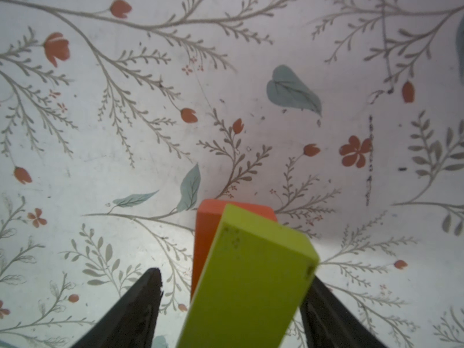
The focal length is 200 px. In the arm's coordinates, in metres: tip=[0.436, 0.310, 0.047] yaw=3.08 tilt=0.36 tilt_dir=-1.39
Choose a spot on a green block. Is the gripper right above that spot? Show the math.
Green block: at (248, 286)
Where the gripper would land: (231, 252)
Gap right in the picture ≈ 0.010 m
Gap up in the picture ≈ 0.024 m, ignoring height (the point only appears below the landing spot because of the viewpoint)
Picture right, in the arm's axes = (cos(yaw), sin(yaw)) = (cos(3.08), sin(3.08)) = (-0.998, 0.062)
Picture up, in the arm's axes = (-sin(yaw), cos(yaw)) = (-0.062, -0.998)
Move = gap right × picture right + gap up × picture up = 0.010 × (-0.998, 0.062) + 0.024 × (-0.062, -0.998) = (-0.011, -0.023) m
Goal = tip + move = (0.436, 0.310) + (-0.011, -0.023) = (0.425, 0.287) m
Distance to move = √((-0.011)² + (-0.023)²) = 0.025 m
Lined up (within 0.02 m)? 0.025 ≥ 0.02, so no
